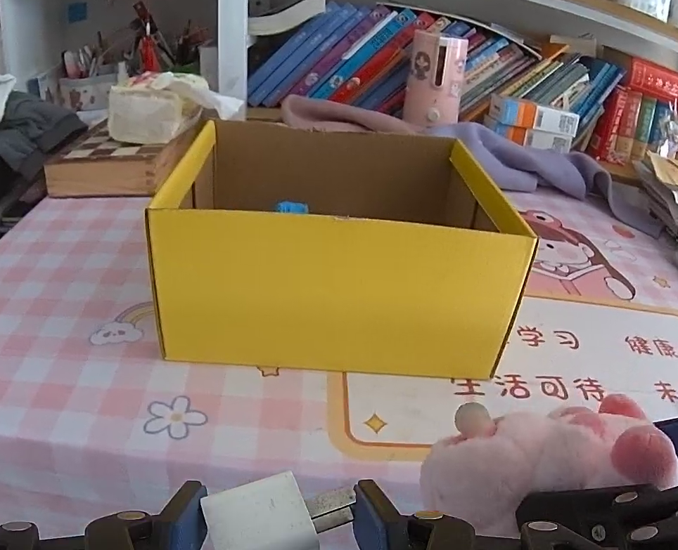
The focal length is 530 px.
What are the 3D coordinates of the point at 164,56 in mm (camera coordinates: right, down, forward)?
(-301, -408, 858)

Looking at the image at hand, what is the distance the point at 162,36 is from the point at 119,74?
0.120 metres

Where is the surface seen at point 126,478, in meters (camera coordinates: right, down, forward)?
(-0.129, 0.121, 0.282)

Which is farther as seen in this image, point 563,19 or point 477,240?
point 563,19

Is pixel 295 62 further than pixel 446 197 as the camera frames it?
Yes

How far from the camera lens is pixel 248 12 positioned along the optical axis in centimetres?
70.4

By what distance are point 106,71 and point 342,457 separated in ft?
2.868

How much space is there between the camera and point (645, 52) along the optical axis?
0.901 m

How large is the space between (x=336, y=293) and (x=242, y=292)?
0.058 metres

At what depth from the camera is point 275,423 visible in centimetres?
31.4

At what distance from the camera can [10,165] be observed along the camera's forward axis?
2.129 feet

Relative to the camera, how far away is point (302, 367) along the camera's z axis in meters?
0.356

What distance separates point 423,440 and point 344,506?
199 mm

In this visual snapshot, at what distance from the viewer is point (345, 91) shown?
0.824 m

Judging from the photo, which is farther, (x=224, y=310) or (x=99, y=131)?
(x=99, y=131)

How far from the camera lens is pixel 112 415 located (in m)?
0.301

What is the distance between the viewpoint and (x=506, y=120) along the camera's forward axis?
777mm
